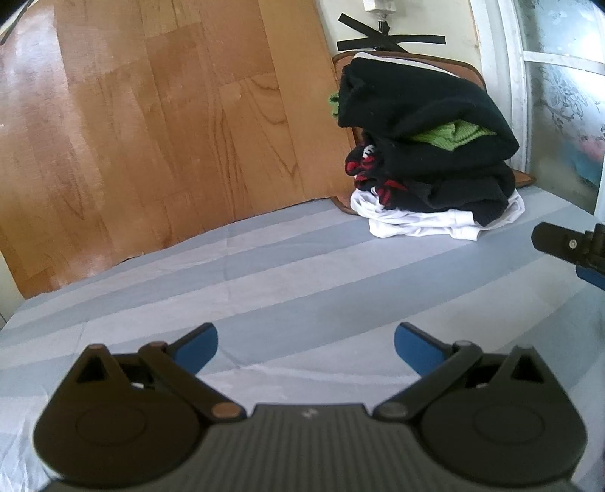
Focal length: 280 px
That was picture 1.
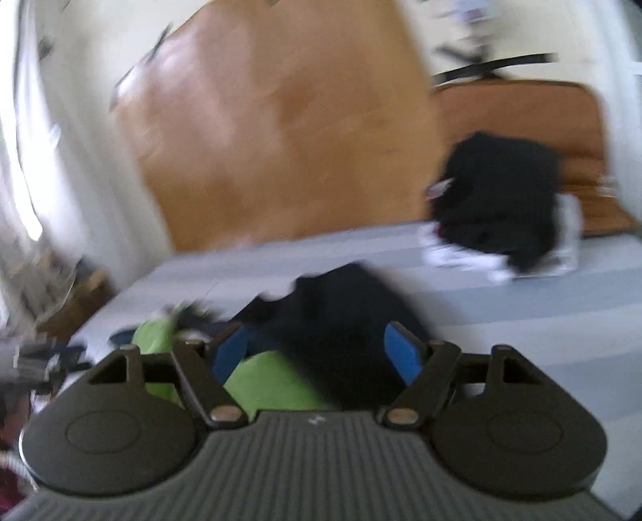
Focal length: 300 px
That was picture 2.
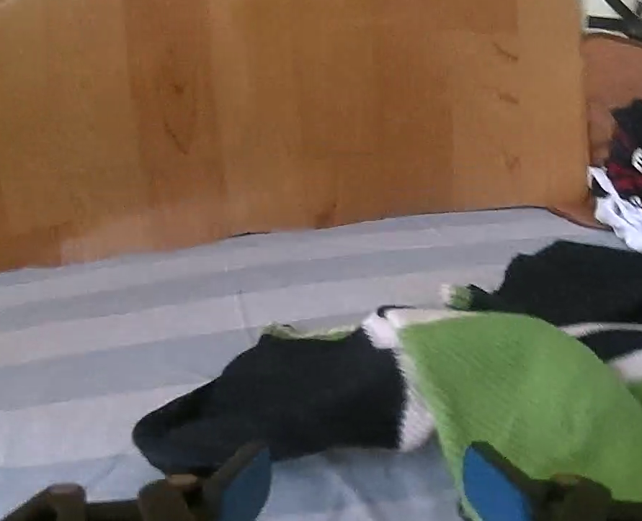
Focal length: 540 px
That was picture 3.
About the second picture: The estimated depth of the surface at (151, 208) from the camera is 750 mm.
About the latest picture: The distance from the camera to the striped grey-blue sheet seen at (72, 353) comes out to 390 mm.
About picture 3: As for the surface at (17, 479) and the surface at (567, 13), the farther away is the surface at (567, 13).
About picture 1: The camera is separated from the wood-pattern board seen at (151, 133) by 340 mm.
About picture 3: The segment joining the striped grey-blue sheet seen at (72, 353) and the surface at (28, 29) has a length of 391 mm.
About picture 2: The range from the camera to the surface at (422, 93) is 394 mm.
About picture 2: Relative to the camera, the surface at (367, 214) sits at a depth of 551 mm.
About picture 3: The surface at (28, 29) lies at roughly 517 mm from the camera.
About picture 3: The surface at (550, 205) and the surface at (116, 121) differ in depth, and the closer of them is the surface at (116, 121).
